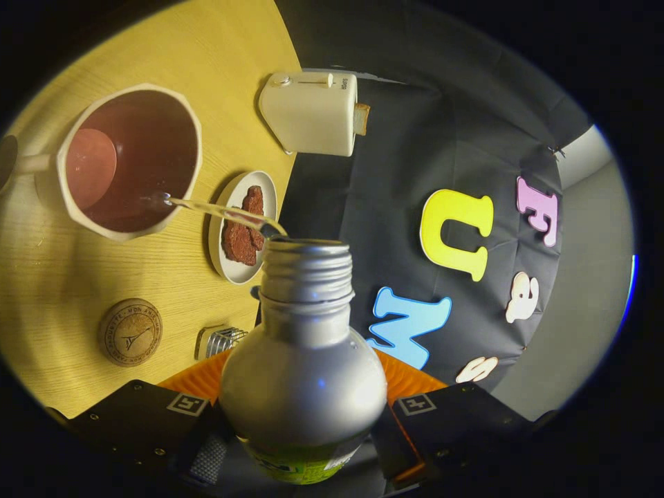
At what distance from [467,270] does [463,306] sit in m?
0.144

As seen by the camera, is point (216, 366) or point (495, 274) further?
point (495, 274)

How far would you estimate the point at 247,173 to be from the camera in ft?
1.042

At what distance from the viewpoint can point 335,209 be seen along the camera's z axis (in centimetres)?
67.6

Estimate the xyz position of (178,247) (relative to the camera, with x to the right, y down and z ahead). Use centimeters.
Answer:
(-18.4, -0.3, 22.8)

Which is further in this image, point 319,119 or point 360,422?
point 319,119

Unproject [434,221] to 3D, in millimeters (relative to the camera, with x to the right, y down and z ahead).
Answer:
(333, -103, 683)

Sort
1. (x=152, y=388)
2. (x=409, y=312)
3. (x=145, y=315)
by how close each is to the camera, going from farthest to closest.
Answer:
(x=409, y=312) > (x=145, y=315) > (x=152, y=388)

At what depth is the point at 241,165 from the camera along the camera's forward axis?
334 millimetres

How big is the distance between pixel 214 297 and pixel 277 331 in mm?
298

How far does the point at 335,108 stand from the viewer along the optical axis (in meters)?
0.303

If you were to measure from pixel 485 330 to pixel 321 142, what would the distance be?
36.14 inches

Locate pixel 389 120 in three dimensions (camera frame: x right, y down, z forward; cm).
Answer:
(22.3, -53.7, 68.4)

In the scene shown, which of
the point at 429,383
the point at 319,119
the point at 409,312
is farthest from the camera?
the point at 409,312

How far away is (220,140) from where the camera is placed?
26.4 centimetres

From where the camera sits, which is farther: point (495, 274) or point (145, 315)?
point (495, 274)

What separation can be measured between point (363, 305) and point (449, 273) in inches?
12.32

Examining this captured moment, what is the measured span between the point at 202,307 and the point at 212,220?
147 millimetres

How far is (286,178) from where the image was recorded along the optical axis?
0.543 meters

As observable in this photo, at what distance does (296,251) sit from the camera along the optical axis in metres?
0.072

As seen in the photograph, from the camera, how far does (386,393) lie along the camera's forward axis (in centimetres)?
7.6

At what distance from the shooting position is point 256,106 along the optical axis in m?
0.324

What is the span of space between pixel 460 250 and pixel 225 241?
2.303 feet
